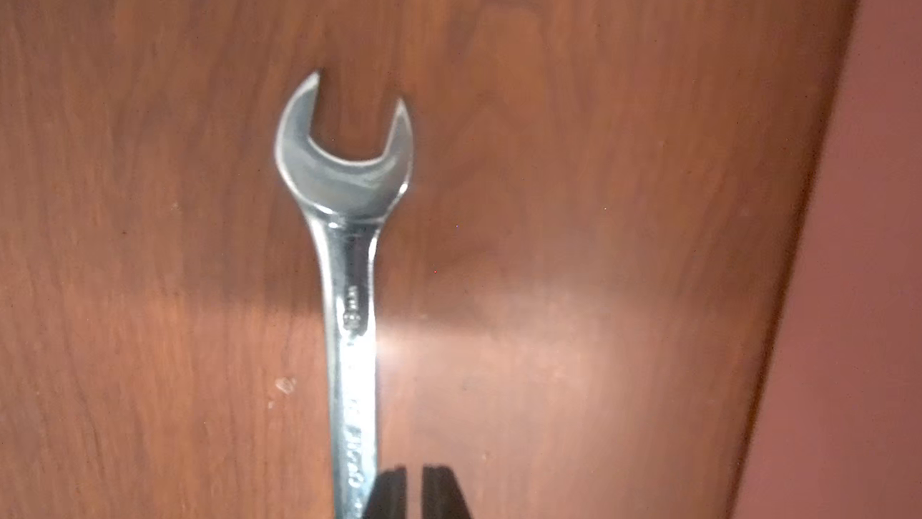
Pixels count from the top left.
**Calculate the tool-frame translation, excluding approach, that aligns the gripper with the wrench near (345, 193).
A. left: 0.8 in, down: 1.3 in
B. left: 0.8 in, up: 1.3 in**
B. left: 0.8 in, up: 1.3 in

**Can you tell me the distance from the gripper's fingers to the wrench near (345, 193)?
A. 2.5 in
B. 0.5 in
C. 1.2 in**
A. 2.5 in

